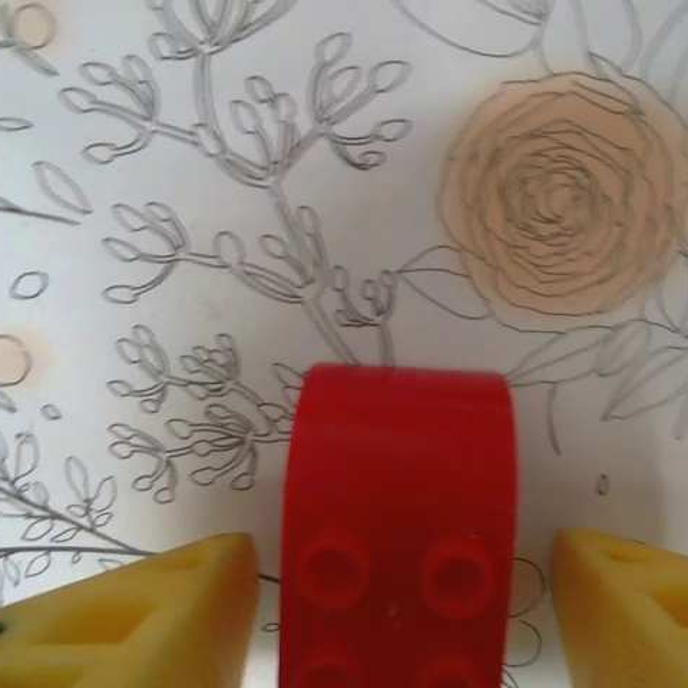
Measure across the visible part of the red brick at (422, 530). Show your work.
Real span ≈ 3.0 cm
Opposite edges: (282, 525), (514, 534)
Span in pixels = √((514 - 282)² + (534 - 525)²) = 232 px
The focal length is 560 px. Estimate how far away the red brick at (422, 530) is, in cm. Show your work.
Distance from the camera = focal length · real span / span in pixels = 560 · 3.0 / 232 = 7.2 cm
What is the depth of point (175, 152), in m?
0.09
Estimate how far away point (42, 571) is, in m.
0.10
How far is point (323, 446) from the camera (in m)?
0.07
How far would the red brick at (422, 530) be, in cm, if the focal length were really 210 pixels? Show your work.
Distance from the camera = focal length · real span / span in pixels = 210 · 3.0 / 232 = 2.7 cm
